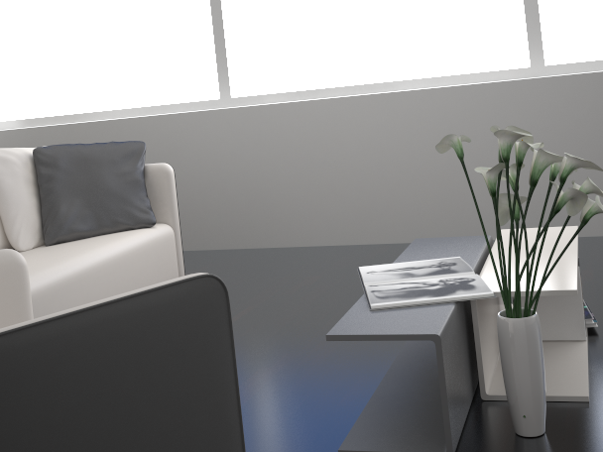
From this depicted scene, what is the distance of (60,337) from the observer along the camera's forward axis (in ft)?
4.41

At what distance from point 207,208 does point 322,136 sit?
894mm

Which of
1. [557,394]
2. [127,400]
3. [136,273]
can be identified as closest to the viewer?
[127,400]

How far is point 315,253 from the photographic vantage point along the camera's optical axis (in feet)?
16.7

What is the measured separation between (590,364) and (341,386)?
78 cm

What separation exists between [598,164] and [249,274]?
1.94 metres

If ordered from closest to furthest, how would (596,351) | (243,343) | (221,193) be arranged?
1. (596,351)
2. (243,343)
3. (221,193)

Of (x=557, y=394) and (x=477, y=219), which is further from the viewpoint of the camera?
(x=477, y=219)

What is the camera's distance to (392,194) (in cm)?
508

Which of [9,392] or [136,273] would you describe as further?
[136,273]

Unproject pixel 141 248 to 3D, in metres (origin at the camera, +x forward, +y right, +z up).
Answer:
(3.90, -0.70, -0.09)

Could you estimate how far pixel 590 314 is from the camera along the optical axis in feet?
10.5

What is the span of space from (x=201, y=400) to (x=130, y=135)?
425cm

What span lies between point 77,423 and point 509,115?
3807 mm

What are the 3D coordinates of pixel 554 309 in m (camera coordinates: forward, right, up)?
(3.06, 0.86, -0.28)

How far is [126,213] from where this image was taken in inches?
160

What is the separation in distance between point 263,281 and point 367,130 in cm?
114

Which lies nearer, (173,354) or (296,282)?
(173,354)

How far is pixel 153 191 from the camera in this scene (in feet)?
13.9

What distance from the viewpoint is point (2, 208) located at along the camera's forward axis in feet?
12.7

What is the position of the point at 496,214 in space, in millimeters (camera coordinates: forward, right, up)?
(2331, 512, 32)

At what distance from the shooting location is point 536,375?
7.68 feet

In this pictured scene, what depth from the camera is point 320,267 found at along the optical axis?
15.5 ft
